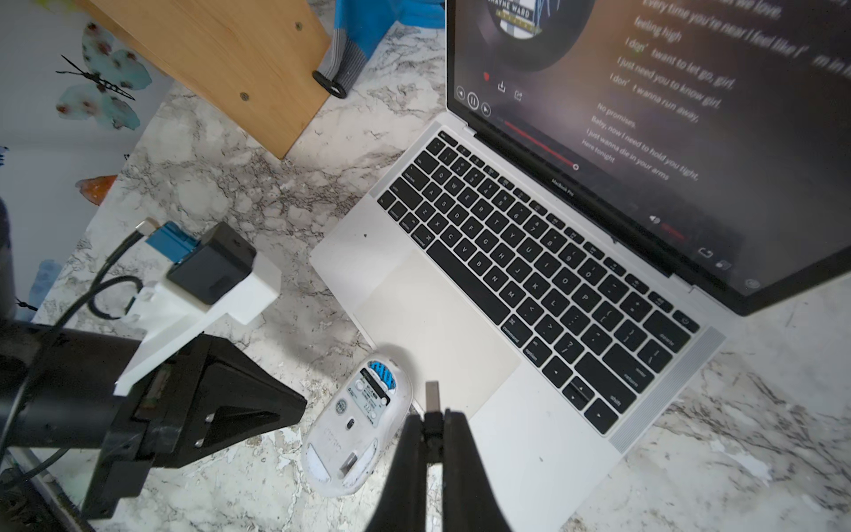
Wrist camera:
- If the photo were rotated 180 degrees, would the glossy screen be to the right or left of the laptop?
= left
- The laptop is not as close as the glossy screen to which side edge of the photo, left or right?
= right
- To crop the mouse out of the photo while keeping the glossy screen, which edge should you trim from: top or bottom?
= bottom
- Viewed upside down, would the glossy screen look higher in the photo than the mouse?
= no
